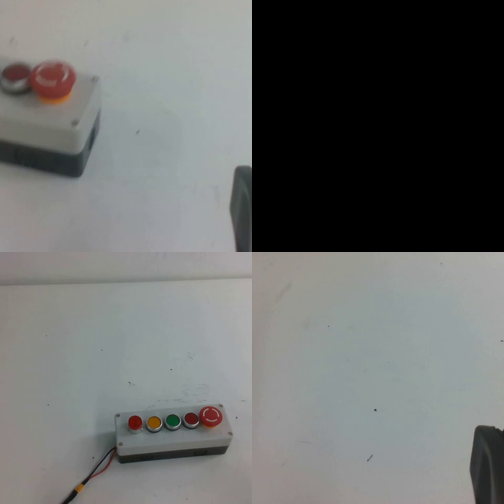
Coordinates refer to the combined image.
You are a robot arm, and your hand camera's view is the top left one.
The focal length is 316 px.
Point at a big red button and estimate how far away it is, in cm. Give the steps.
Position in the image: (52, 78)
Opposite edges: (30, 82), (75, 78)
Span in pixels = sqrt((75 - 30)^2 + (82 - 78)^2) = 45 px
Real span: about 3.8 cm
Depth = focal length * real span / span in pixels = 316 * 3.8 / 45 = 26.7 cm
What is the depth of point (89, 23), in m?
0.513
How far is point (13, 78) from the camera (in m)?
0.278
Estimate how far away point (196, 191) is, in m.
0.314
